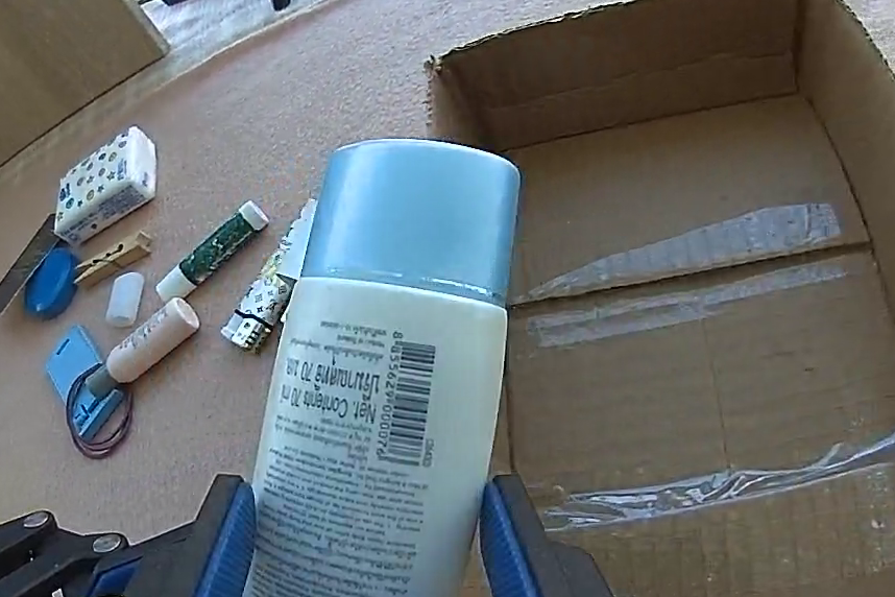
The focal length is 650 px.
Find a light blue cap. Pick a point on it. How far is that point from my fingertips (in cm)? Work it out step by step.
Where the fingertips would meet: pixel (369, 504), depth ≈ 12.9 cm
Light blue cap: pixel (413, 221), depth ≈ 11.9 cm
Forward = object depth - fingertip depth = 11.9 - 12.9 = -1.0 cm
Right of the fingertips ≈ 0.8 cm
Down from the fingertips ≈ -5.6 cm
Straight-line distance = sqrt(forward^2 + right^2 + down^2) = sqrt((-1.0)^2 + 0.8^2 + (-5.6)^2) = 5.7 cm
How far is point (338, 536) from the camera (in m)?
0.11
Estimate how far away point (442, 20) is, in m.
0.34
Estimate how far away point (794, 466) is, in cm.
17.9
